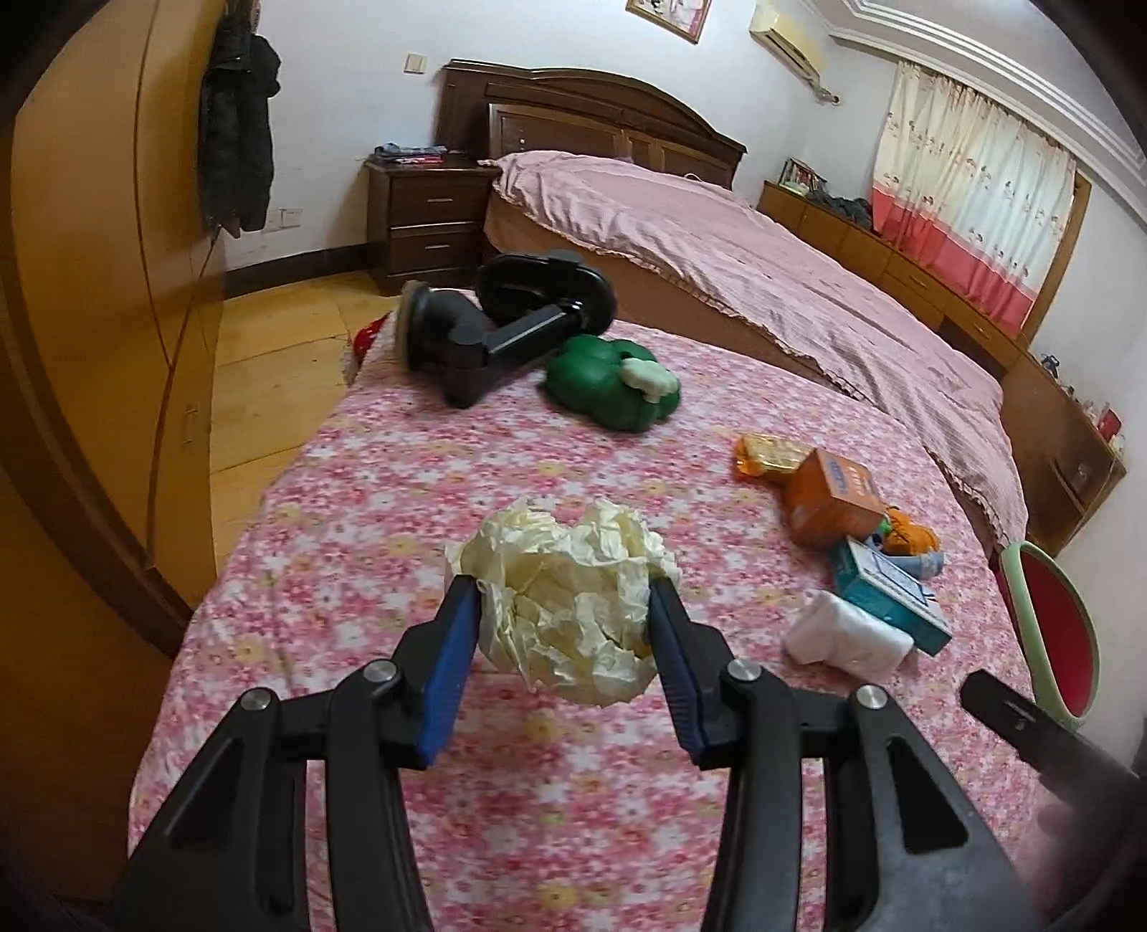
Measured across, the green toy pepper comes to 8.7 centimetres.
From the lens, the orange box is about 21.3 centimetres away.
Relative to the camera, the pink flowered bedspread at x=555, y=814 sits at a depth of 12.1 centimetres.
